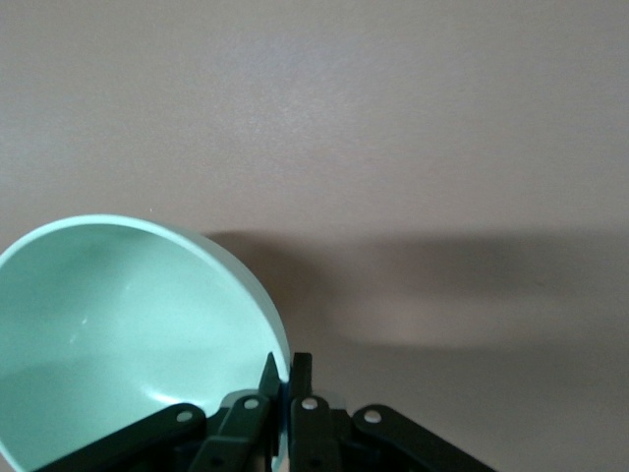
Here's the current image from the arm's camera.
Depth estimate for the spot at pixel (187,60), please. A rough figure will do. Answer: 8 inches
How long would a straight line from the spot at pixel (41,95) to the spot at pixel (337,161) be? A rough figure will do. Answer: 7 inches
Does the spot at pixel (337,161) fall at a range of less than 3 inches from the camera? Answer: No
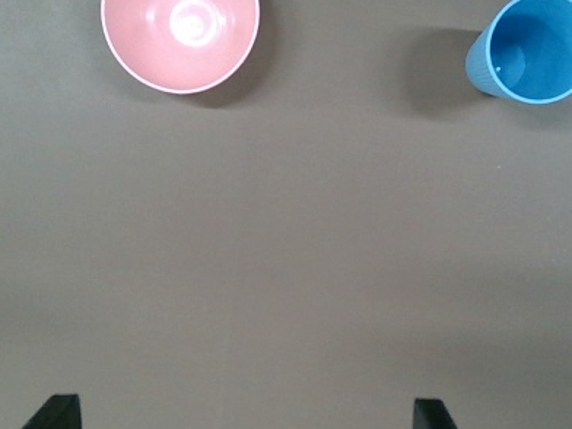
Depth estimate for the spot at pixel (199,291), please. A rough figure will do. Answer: 22 inches
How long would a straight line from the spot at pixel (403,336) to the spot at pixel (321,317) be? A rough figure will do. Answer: 3 inches
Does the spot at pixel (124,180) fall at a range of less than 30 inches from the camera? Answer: Yes
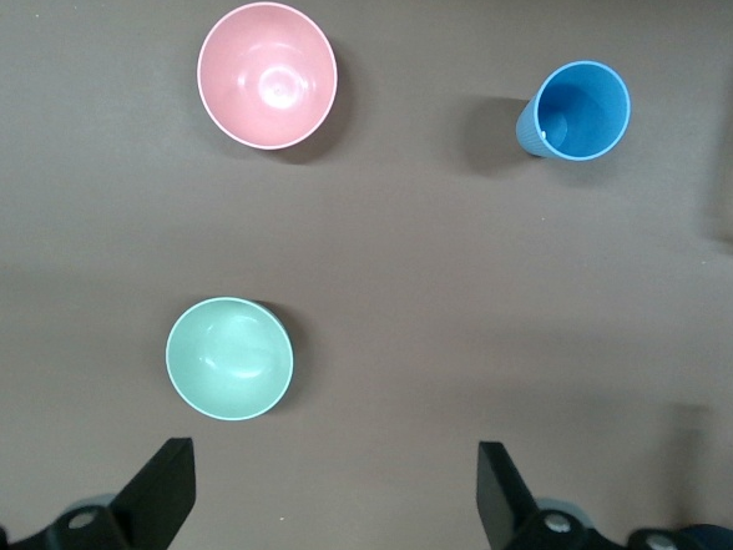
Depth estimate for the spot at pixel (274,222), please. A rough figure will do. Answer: 21 inches
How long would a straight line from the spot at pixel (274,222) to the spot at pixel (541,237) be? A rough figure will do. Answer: 12 inches
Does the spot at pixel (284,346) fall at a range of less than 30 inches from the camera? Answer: Yes
